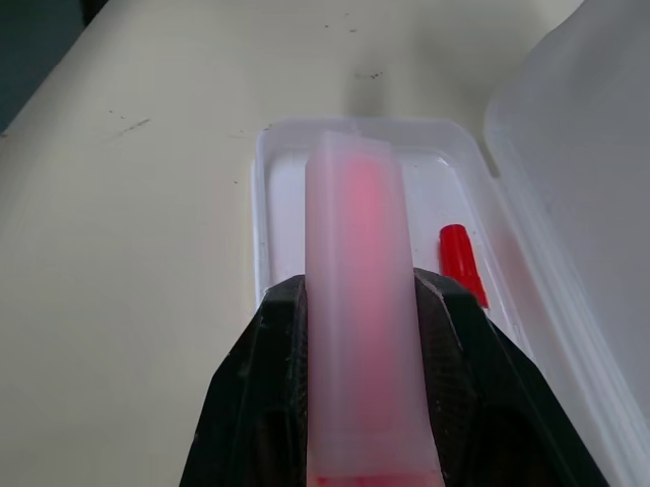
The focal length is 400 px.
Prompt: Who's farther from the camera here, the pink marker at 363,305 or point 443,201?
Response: point 443,201

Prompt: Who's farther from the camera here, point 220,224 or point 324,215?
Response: point 220,224

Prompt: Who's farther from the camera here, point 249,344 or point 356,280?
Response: point 356,280

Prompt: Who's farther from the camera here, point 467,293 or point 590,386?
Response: point 590,386

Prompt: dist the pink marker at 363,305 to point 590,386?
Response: roughly 84 mm

